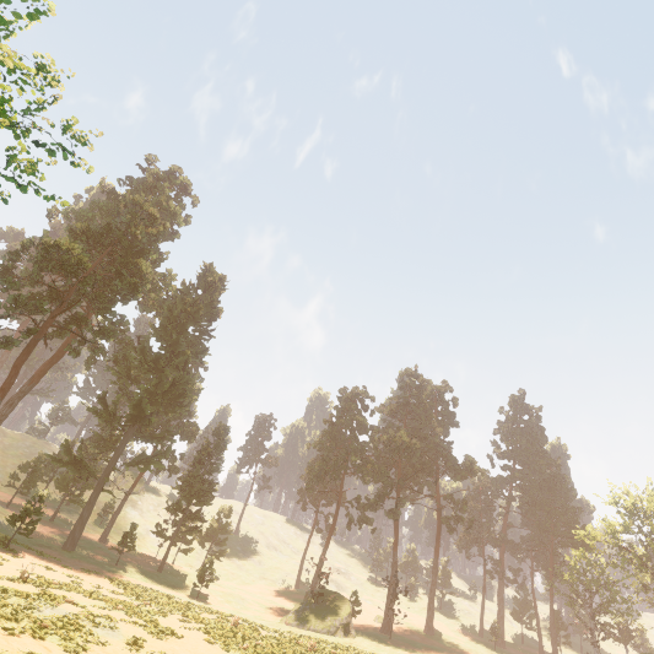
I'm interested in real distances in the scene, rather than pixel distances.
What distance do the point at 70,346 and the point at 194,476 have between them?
61.5 feet

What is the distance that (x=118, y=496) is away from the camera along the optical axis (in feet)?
220

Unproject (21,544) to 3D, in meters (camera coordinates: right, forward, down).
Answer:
(-21.64, 28.32, 15.60)

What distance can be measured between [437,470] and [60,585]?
5164cm

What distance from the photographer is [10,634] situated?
12.0m

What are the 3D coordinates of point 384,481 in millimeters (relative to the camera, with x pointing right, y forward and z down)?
(7911, 51607, 21000)

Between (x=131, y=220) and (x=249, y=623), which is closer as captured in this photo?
(x=249, y=623)

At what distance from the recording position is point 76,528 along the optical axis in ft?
115

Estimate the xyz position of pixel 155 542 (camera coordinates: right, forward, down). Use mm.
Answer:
(-25431, 58454, 32493)

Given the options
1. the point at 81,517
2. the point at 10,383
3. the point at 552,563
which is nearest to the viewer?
the point at 10,383

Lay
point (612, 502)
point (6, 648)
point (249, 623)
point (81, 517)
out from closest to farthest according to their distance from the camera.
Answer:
point (6, 648), point (249, 623), point (81, 517), point (612, 502)

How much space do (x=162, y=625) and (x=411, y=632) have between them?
43794mm

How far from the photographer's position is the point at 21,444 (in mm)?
70214

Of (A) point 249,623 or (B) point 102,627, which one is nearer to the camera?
(B) point 102,627

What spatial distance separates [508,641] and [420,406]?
41952 millimetres

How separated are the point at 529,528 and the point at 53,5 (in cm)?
8188

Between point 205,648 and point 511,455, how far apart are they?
6640 cm

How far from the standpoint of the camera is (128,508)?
6492 centimetres

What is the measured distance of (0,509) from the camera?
39.0 m

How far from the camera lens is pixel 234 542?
233 feet

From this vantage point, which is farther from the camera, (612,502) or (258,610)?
(612,502)

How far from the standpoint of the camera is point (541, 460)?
64.3 m

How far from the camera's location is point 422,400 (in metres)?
59.2
